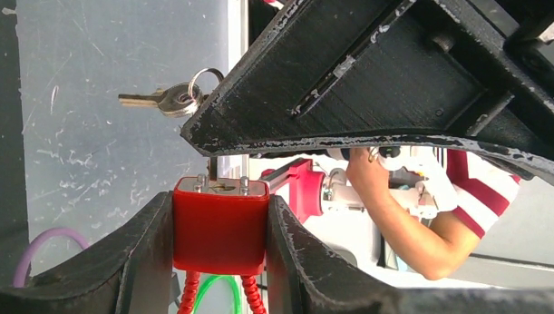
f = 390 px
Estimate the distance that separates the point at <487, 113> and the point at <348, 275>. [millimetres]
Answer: 70 mm
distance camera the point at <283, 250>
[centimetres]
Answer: 8.7 cm
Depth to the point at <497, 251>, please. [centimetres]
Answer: 201.0 cm
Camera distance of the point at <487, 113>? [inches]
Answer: 4.5 in
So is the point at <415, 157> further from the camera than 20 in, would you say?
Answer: yes
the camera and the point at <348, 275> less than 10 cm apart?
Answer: yes
